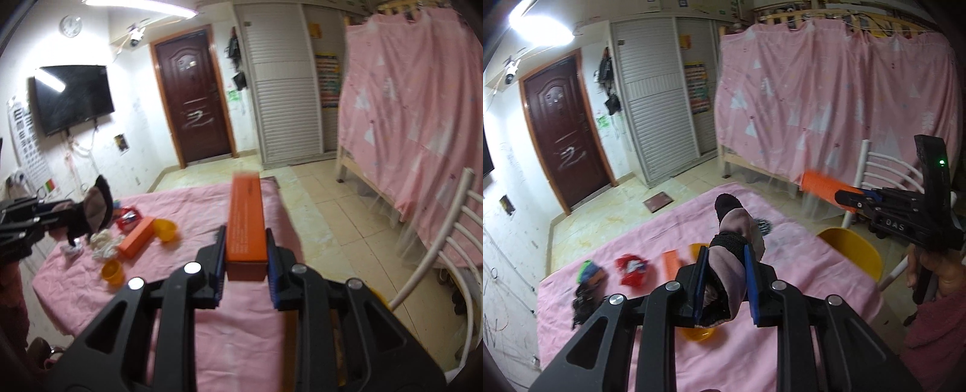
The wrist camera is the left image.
Of the long orange box at pixel (245, 216) and the brown door at pixel (193, 102), the more remote from the camera is the brown door.
The brown door at pixel (193, 102) and the long orange box at pixel (245, 216) sit about 8.9 feet from each other.
